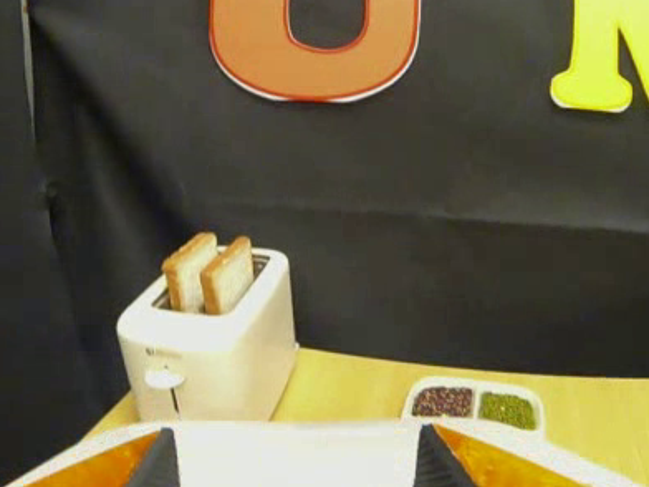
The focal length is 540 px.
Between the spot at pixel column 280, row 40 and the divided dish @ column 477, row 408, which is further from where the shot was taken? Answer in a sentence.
My answer is the spot at pixel column 280, row 40.
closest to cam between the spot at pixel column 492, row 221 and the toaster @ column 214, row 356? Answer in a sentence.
It's the toaster @ column 214, row 356.
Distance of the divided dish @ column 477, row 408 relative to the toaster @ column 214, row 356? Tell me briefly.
~31.2 centimetres
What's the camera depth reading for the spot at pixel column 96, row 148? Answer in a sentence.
The depth is 72.0 centimetres.
